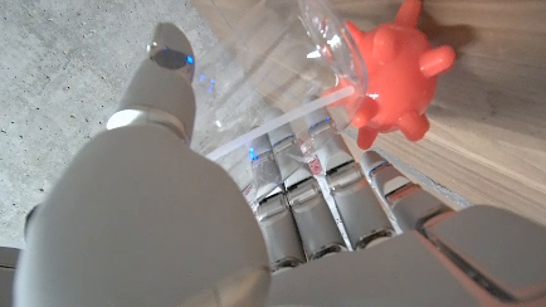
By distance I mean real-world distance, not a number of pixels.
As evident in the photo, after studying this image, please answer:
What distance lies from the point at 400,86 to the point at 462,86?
0.053m

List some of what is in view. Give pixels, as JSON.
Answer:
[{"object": "bottle", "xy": [273, 47]}]

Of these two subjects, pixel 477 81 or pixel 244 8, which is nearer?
pixel 477 81

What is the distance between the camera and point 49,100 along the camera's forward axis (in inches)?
26.03

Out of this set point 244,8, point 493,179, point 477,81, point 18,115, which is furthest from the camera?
point 18,115

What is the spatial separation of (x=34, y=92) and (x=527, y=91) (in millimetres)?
834

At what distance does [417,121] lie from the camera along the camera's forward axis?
0.137 meters

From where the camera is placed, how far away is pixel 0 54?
0.605 meters

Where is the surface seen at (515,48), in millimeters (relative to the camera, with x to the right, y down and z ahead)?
(99, -39, 120)

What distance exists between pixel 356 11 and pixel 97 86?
687mm

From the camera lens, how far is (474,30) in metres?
0.131

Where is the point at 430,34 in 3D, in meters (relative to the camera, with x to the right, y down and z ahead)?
(0.082, -0.056, 0.154)

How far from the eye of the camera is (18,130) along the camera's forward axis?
0.656 m

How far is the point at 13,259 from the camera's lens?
0.198 meters

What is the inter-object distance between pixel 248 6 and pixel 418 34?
27.9cm

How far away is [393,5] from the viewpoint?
163mm

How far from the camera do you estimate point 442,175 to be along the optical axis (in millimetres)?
248

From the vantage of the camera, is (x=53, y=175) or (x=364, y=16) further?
(x=53, y=175)
